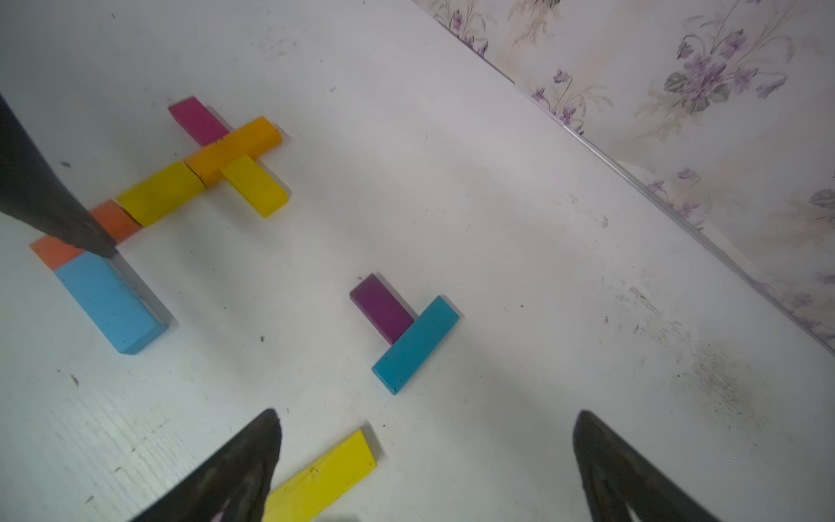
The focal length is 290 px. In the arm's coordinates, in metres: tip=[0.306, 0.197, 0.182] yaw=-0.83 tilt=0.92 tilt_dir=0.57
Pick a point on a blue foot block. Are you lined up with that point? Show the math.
Blue foot block: at (111, 299)
Spot straight below the gripper: (374, 413)
Offset right in the image ≈ -0.212 m
Offset up in the image ≈ 0.073 m
Image right, in the arm's axes = (cos(yaw), sin(yaw)) = (cos(-0.83), sin(-0.83)) = (0.675, -0.738)
Image up, in the arm's axes = (-sin(yaw), cos(yaw)) = (0.738, 0.675)
Move = offset right · image right + offset up · image up = -0.212 · (0.675, -0.738) + 0.073 · (0.738, 0.675) = (-0.089, 0.206) m
Goal = tip + move = (0.306, 0.197) + (-0.089, 0.206) = (0.217, 0.403) m
Length of the move = √((-0.089)² + 0.206²) = 0.224 m
Lined up (within 0.02 m)? 0.224 ≥ 0.02, so no
